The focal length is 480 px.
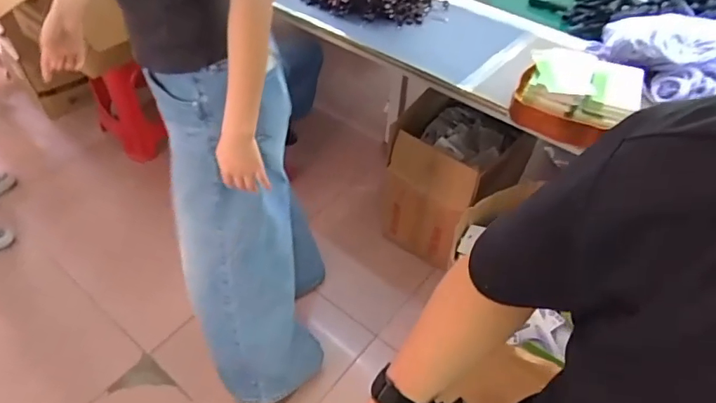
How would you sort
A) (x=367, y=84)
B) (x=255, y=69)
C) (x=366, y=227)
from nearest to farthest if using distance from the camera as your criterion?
(x=255, y=69) < (x=366, y=227) < (x=367, y=84)

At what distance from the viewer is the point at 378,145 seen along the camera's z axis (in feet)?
6.63

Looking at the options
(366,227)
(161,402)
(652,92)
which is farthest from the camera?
(366,227)

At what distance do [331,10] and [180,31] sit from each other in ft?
2.54

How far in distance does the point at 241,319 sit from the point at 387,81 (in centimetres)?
137.0

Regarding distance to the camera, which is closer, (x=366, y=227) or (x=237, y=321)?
(x=237, y=321)

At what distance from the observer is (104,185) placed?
2191mm

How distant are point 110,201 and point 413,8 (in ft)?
5.26

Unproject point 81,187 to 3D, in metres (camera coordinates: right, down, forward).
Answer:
(-1.218, -0.060, 2.137)

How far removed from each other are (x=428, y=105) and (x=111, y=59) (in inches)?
39.07

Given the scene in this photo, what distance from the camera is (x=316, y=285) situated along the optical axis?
1.62 meters

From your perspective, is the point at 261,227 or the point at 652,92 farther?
the point at 652,92

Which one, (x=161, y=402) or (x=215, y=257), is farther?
(x=161, y=402)

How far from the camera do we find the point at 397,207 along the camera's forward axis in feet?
5.36

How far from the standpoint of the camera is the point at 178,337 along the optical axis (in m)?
1.46

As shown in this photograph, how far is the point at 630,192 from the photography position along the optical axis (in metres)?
0.26

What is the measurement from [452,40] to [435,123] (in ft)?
1.23

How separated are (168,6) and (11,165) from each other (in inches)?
81.08

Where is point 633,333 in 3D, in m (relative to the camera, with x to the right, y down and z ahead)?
(0.148, 0.071, 0.260)

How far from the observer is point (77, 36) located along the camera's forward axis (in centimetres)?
100.1

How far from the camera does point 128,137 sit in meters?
2.00

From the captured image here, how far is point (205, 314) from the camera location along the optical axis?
1.09 m

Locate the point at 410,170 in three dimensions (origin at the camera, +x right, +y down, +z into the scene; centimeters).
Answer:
(16.2, -9.4, 150.0)
